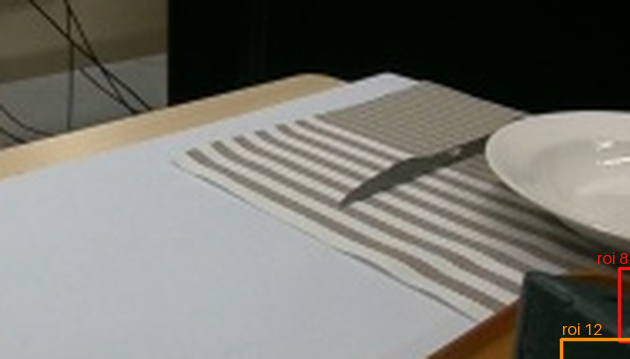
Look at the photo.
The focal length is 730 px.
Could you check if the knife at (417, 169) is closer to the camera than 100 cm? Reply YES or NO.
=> YES
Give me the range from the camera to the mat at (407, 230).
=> 47.4 cm
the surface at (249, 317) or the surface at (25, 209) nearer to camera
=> the surface at (249, 317)
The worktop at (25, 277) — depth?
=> 37.0 cm
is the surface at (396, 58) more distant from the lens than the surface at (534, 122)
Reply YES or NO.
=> YES
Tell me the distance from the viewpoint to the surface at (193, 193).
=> 49.1 cm
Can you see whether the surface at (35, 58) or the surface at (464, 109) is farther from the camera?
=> the surface at (35, 58)
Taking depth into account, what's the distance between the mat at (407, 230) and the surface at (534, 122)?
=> 14.5 cm
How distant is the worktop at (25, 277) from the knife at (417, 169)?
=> 30.8 cm
